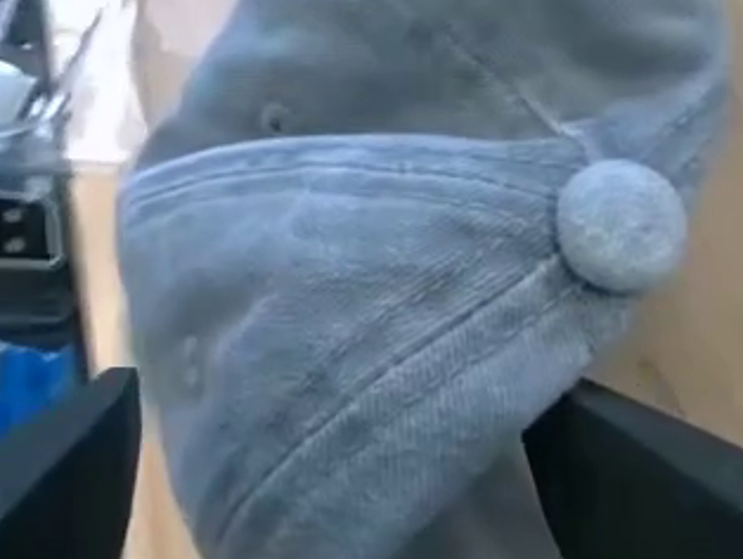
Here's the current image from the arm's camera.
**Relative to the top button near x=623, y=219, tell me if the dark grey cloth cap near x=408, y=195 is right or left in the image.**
left

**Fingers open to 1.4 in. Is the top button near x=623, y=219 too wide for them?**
No

